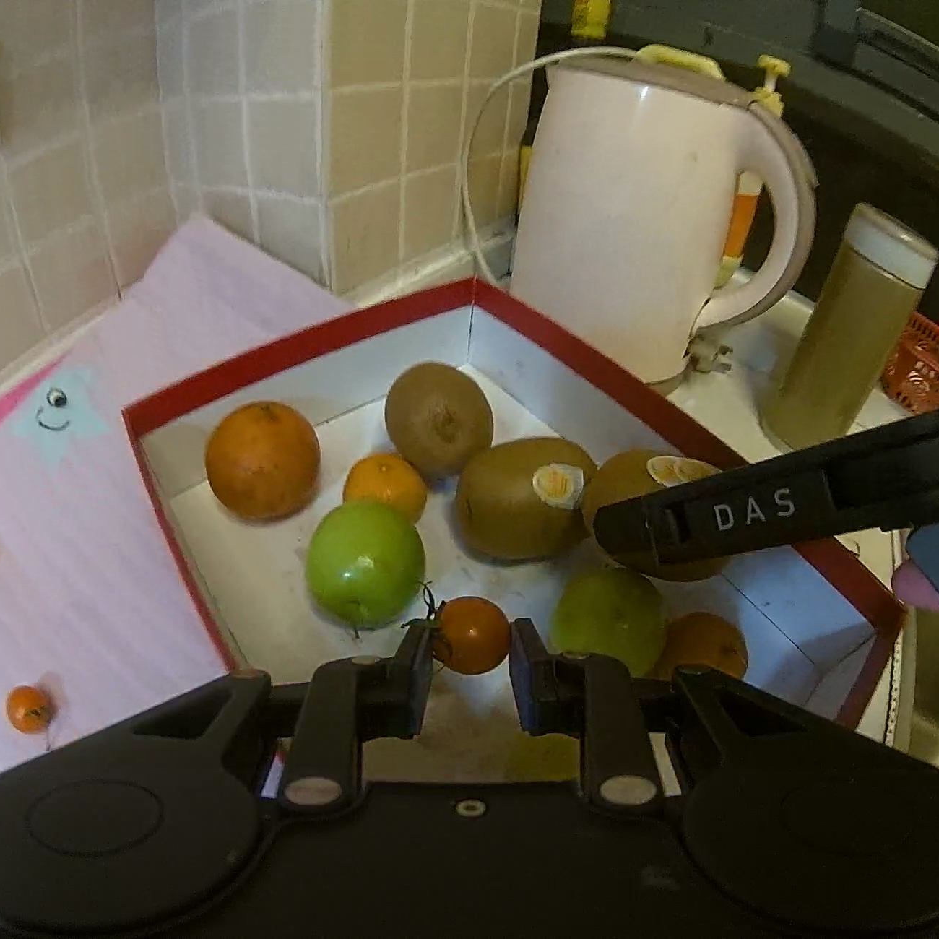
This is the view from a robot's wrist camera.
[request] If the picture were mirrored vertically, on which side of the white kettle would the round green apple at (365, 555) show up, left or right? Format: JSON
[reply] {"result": "left"}
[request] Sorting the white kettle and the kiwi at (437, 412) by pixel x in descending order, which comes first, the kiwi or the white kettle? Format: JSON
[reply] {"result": "the white kettle"}
